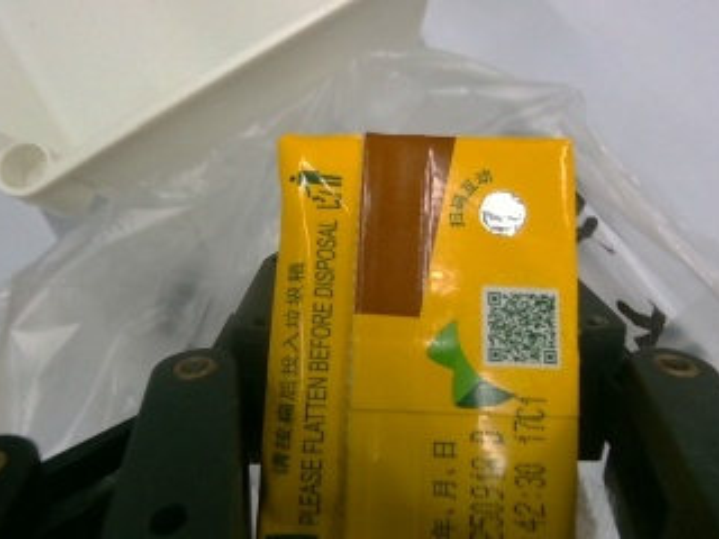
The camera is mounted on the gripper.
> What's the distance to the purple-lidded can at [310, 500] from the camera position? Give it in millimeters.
not in view
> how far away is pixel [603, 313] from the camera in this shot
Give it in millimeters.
78 mm
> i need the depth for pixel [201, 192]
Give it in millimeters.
218 mm
